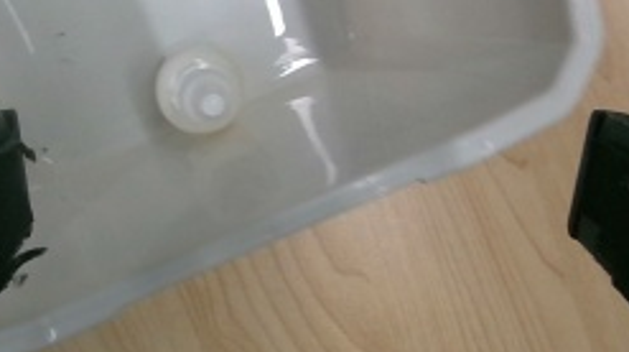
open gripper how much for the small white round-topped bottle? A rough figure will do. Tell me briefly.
35 mm or so.
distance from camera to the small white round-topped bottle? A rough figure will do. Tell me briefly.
Estimated at 234 mm.
